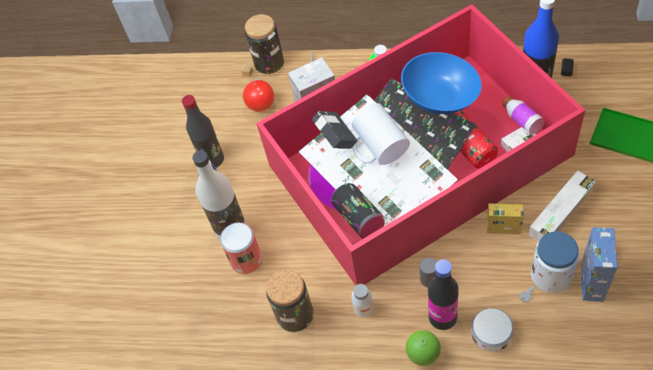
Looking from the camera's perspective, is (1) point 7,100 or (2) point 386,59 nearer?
(2) point 386,59

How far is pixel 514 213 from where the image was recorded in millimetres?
1735

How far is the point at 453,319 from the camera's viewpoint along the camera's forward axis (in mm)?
1664

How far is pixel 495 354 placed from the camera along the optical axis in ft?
5.42

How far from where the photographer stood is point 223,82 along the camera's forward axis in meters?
2.13

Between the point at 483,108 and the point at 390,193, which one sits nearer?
the point at 390,193

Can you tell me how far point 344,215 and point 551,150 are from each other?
0.49 m

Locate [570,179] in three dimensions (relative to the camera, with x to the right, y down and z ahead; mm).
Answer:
(544, -13, 1808)

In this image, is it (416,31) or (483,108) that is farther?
(416,31)

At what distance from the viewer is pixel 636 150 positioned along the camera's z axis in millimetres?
1872

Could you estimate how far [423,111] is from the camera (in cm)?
188.1

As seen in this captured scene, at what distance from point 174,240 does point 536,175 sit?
84.6 cm

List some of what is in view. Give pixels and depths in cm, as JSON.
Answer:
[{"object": "bottle", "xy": [443, 297], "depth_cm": 157.0}, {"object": "box", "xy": [334, 129], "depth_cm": 179.1}]

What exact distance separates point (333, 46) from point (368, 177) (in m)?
1.41

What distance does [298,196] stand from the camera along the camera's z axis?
1832mm

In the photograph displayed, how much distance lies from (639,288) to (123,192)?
1.20 metres

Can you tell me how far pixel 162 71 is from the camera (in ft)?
7.16

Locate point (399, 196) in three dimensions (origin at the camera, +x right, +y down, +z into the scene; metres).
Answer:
(0.160, 0.026, 1.787)
